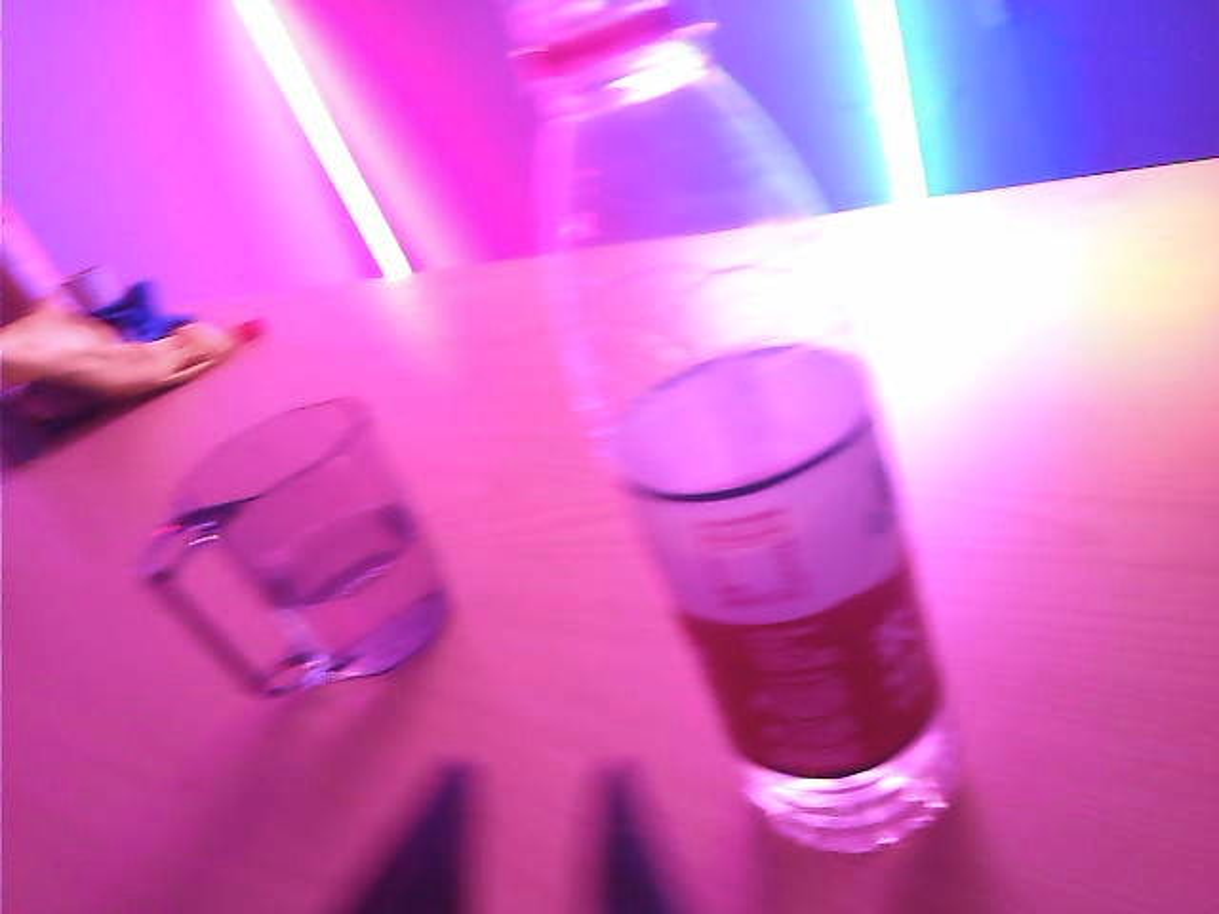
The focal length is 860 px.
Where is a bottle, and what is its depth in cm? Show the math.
Pixel: (720, 385)
Opposite edges: (601, 447), (865, 383)
Size in pixels = √((865 − 601)² + (447 − 383)²) = 272 px
Physical size ≈ 5.7 cm
Depth = focal length × physical size / size in pixels = 860 × 5.7 / 272 = 18.0 cm
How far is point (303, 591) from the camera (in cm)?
34.0
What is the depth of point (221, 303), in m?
1.15
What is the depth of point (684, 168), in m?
0.16
